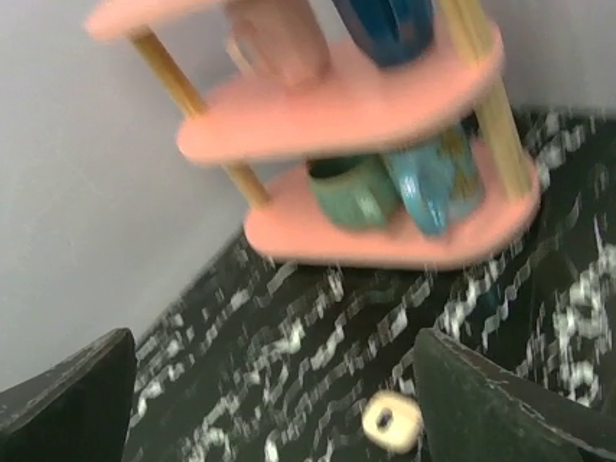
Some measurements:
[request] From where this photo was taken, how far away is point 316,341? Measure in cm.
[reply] 63.3 cm
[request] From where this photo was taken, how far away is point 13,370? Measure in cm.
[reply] 73.3 cm
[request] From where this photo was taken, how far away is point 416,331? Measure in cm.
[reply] 57.9 cm
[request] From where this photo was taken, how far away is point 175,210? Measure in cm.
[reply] 83.5 cm
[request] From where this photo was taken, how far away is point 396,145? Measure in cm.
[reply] 55.0 cm
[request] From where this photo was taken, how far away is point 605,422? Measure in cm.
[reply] 8.6 cm
